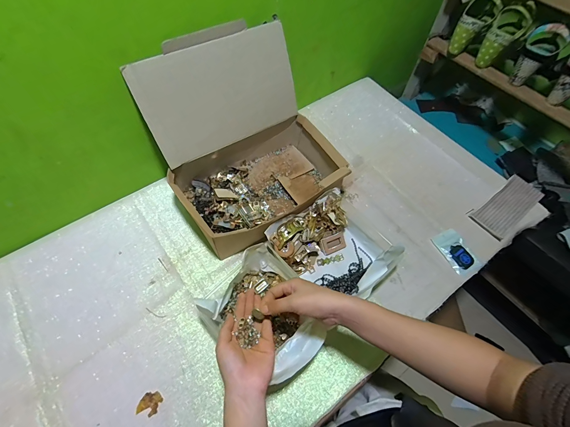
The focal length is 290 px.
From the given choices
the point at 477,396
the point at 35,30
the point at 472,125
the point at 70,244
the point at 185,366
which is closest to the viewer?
the point at 477,396

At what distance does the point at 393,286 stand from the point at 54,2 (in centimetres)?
71.3

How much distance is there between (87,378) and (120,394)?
0.065 m

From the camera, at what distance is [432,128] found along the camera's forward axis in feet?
2.578

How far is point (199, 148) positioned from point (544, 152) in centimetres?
99.3

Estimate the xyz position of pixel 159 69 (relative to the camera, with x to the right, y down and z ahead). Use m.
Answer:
(-0.216, -0.248, 0.498)

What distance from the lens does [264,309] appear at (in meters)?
0.414

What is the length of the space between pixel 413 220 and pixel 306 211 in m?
0.273

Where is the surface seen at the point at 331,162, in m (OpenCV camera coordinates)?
(0.104, -0.115, 0.644)

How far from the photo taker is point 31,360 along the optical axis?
0.495 metres

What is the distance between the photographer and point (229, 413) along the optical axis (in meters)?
0.347

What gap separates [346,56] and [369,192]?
1.301ft

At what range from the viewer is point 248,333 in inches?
16.76

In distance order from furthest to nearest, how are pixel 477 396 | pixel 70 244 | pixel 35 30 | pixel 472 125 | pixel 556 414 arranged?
pixel 472 125
pixel 70 244
pixel 35 30
pixel 477 396
pixel 556 414

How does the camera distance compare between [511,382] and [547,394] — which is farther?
[511,382]

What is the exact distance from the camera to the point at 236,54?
0.552m

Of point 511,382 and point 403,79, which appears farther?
point 403,79

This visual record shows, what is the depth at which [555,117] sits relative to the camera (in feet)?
2.330

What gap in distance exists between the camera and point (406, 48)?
917mm

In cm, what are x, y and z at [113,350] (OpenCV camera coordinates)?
(-30.0, 24.1, 50.6)

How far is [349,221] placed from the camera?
0.635m

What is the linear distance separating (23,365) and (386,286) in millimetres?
667

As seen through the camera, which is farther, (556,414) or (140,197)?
(140,197)
